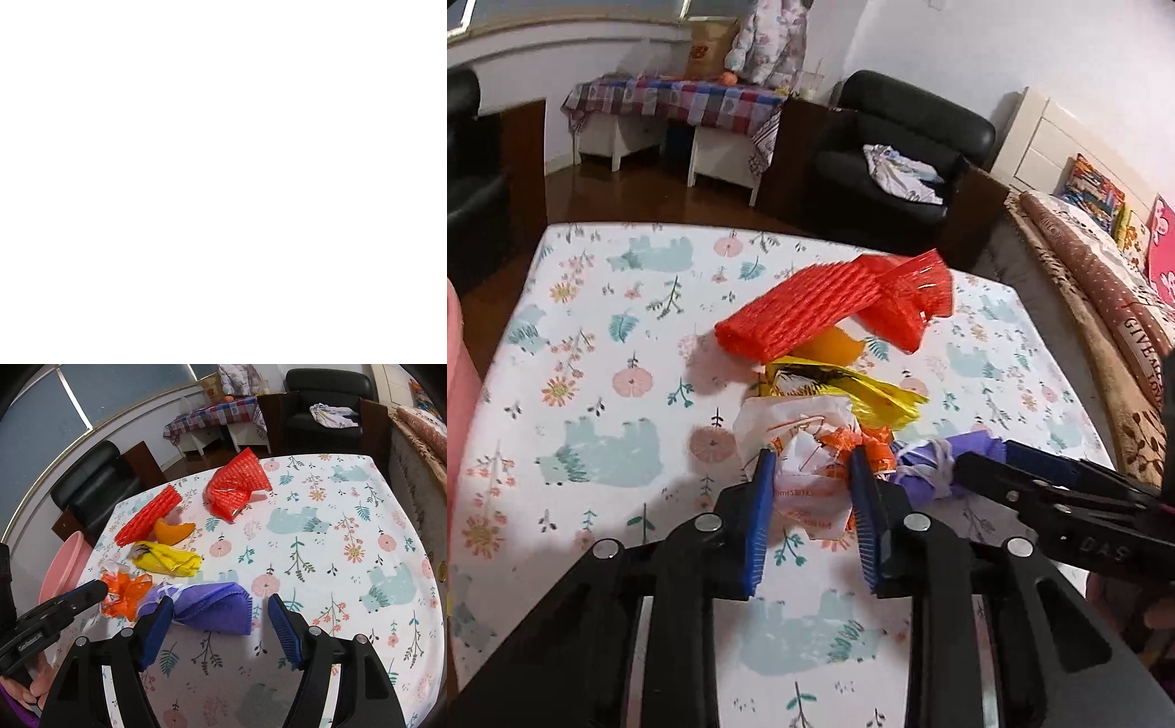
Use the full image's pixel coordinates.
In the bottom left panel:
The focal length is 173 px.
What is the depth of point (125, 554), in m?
0.23
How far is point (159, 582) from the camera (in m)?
0.18
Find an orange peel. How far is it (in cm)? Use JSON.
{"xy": [173, 532], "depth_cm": 18.6}
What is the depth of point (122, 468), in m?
1.11
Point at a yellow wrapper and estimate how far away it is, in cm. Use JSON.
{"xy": [170, 560], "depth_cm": 15.2}
